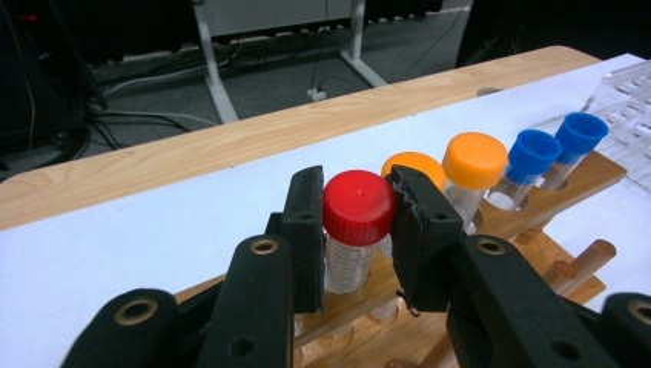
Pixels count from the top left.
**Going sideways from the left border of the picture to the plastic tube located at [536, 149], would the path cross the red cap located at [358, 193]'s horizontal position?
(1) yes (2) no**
(1) yes

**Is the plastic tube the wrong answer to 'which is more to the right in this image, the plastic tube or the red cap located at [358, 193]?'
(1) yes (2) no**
(2) no

